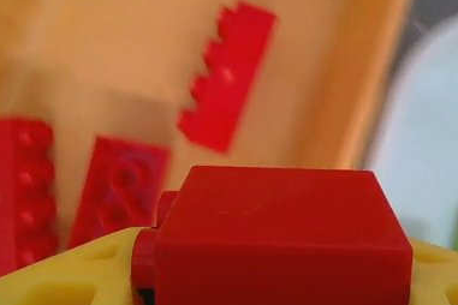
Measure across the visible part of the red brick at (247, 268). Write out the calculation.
Actual span ≈ 4.1 cm
Endpoints: (132, 268), (411, 268)
Apparent span = 411 - 132 = 279 px
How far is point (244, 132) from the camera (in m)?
0.225
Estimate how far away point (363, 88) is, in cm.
17.1
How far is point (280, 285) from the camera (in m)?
0.061
